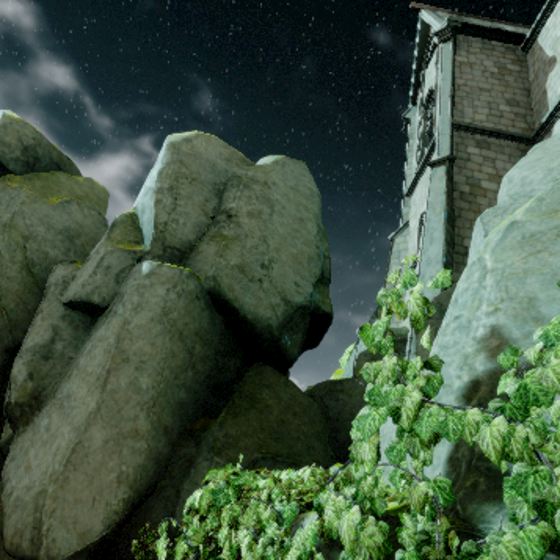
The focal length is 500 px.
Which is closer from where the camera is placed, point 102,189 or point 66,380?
point 66,380

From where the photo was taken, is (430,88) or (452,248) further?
(430,88)

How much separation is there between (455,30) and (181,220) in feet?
52.8

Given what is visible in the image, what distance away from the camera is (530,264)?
2.74 m

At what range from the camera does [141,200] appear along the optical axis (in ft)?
34.2

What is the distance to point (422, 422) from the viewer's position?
2.31 meters

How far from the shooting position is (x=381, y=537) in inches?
86.6

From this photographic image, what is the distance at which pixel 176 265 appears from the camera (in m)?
8.71

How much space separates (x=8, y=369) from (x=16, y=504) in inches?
121

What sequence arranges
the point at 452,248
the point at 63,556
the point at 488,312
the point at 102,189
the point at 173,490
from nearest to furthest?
the point at 488,312 → the point at 63,556 → the point at 173,490 → the point at 102,189 → the point at 452,248

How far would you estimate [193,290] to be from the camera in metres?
8.69

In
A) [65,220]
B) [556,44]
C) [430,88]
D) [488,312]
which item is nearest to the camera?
[488,312]

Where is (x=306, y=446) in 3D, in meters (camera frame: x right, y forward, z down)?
(0.44, 8.61, 2.84)

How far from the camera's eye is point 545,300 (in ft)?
8.39

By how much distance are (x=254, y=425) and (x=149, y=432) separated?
1.74m

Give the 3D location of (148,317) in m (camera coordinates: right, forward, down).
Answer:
(-2.17, 8.13, 0.61)

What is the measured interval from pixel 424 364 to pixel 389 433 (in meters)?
1.40

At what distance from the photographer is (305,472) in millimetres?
2849

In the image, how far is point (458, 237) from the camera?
603 inches

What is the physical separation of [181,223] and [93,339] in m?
2.93

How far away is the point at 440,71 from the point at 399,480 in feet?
65.7

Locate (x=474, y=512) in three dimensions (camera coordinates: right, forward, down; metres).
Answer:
(0.81, 2.14, 0.97)

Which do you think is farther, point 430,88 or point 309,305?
point 430,88
